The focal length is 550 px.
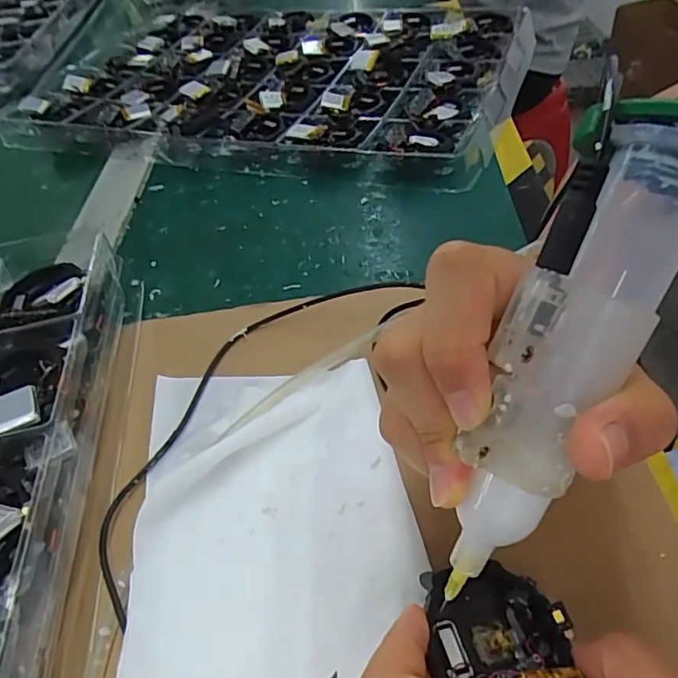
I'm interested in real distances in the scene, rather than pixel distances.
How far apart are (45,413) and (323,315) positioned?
146 millimetres

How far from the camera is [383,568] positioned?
0.205 metres

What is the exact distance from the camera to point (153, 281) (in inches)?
14.38

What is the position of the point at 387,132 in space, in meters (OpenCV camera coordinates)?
(0.037, -0.154, 0.422)

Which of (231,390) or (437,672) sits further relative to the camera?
(231,390)

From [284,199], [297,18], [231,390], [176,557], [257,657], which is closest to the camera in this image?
[257,657]

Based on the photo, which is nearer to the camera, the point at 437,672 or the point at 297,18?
the point at 437,672

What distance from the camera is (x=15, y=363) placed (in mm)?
276

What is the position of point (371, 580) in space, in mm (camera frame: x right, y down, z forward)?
(12, 93, 203)

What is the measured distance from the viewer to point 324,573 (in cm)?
21.1

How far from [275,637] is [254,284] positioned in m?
0.214

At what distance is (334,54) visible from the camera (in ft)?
1.838

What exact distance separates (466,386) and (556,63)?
110.4 centimetres

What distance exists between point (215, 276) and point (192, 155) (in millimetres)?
149

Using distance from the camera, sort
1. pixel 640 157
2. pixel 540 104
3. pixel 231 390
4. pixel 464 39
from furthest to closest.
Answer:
1. pixel 540 104
2. pixel 464 39
3. pixel 231 390
4. pixel 640 157

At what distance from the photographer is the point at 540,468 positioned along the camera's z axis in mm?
142

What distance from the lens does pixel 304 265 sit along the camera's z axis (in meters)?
0.358

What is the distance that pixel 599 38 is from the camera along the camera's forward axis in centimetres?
225.5

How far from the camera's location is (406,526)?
213 millimetres

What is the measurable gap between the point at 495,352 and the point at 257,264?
24.9cm

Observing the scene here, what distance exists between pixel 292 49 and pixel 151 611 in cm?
52.5

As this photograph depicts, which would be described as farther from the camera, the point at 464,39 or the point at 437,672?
the point at 464,39

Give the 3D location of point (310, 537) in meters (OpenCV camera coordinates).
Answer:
(-0.012, 0.082, 0.221)
